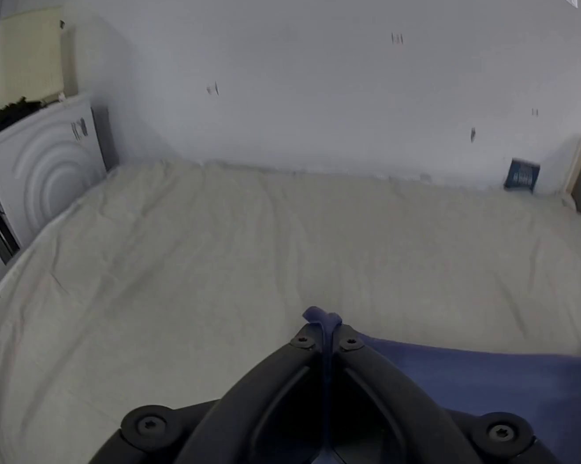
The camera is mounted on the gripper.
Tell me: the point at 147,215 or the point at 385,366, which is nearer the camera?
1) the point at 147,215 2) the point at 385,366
2) the point at 385,366

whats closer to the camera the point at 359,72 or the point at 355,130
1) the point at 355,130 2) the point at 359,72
2) the point at 359,72

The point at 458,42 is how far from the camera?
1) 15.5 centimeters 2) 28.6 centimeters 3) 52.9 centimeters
3) 52.9 centimeters

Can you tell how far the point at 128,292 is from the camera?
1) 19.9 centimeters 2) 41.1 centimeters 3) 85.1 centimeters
2) 41.1 centimeters

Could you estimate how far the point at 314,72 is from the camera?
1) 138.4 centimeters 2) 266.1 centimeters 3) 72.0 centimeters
3) 72.0 centimeters

